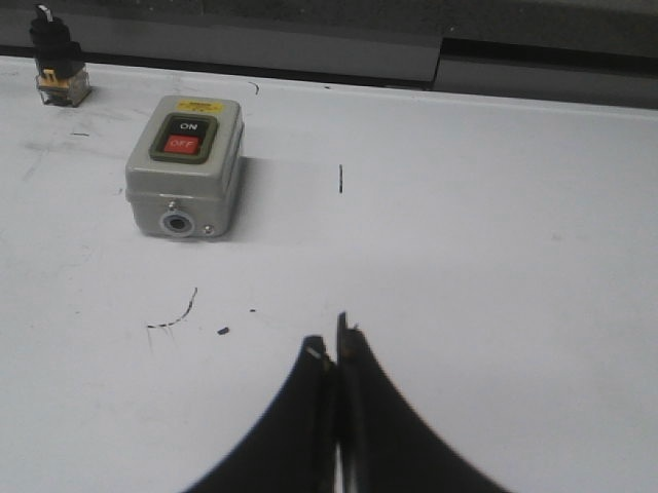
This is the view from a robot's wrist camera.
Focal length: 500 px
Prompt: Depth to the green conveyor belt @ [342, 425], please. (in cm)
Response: not in the image

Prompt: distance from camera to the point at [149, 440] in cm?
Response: 22.3

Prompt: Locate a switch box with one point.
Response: [186, 165]

